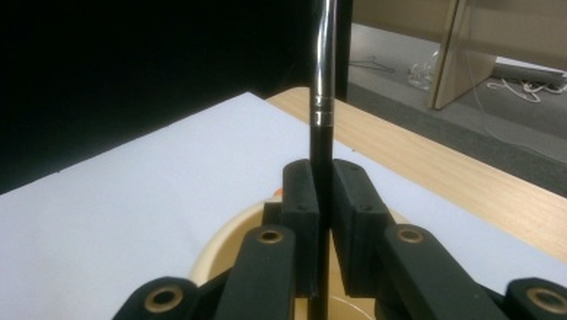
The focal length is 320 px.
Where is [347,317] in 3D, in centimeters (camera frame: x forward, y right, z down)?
(17.5, 3.6, 8.9)

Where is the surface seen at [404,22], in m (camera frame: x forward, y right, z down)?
(1.607, 0.619, -0.704)

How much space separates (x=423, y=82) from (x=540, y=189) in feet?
5.88

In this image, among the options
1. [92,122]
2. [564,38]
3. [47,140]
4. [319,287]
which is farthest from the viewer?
[564,38]

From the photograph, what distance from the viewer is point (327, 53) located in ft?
0.27

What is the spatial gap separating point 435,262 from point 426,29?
1753 mm

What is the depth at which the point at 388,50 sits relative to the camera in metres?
2.37

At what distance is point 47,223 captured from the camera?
28.4 centimetres

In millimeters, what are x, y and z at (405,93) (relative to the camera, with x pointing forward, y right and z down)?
(1837, 716, -387)

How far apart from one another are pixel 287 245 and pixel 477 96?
6.716 ft

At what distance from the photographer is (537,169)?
129.4 cm

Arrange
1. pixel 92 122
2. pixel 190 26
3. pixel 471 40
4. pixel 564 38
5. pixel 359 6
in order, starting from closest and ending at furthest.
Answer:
pixel 92 122 → pixel 190 26 → pixel 564 38 → pixel 471 40 → pixel 359 6

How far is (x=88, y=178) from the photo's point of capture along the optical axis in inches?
12.99

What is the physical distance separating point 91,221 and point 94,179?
62mm

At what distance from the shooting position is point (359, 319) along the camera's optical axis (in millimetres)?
173

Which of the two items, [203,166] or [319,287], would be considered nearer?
[319,287]

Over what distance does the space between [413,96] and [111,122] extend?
163.2 cm

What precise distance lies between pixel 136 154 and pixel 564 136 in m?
1.82

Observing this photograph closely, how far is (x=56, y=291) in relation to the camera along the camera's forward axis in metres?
0.23

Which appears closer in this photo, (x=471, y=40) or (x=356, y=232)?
(x=356, y=232)

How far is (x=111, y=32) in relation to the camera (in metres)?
0.58

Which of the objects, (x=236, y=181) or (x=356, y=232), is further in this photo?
(x=236, y=181)

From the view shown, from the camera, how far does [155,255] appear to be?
24.7 cm
